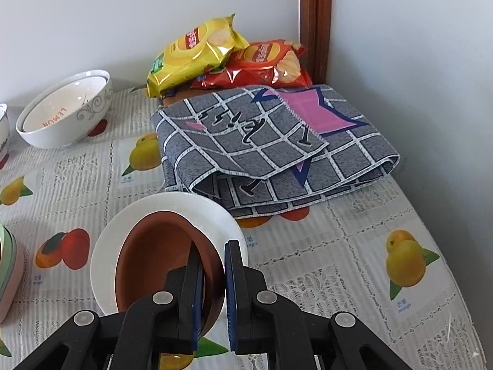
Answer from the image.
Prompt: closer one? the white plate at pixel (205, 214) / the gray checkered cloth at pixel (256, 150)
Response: the white plate

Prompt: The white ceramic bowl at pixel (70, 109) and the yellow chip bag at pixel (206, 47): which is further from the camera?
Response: the white ceramic bowl

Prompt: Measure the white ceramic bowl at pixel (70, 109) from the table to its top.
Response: approx. 69 millimetres

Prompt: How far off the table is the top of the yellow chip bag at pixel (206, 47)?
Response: approx. 119 millimetres

